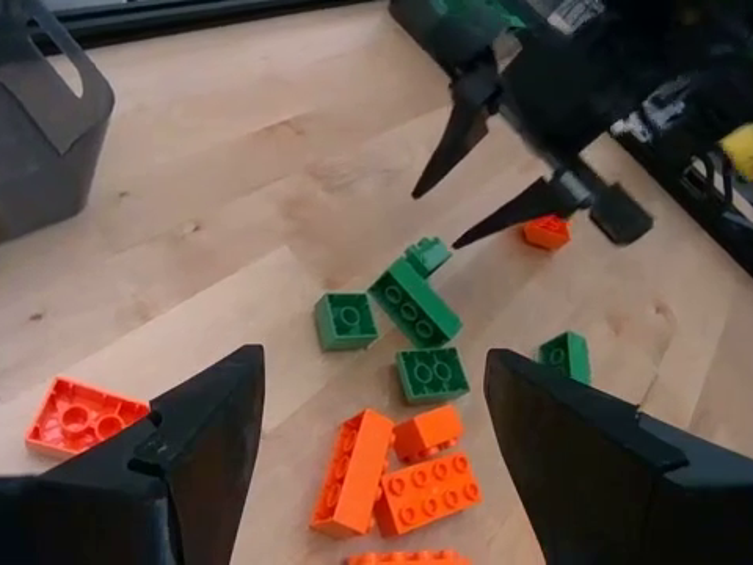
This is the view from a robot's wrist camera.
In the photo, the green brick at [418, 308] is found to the right of the gripper.
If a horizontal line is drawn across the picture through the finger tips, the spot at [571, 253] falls above it.
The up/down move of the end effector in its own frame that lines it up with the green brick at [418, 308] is 7.8 centimetres down.
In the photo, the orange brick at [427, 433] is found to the right of the gripper.
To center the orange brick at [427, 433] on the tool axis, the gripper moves 4.9 centimetres to the right and 12.7 centimetres down.
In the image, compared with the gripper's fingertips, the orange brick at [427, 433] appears lower.
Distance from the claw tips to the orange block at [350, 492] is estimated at 17.8 centimetres.
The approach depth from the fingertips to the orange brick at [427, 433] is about 15.5 centimetres.
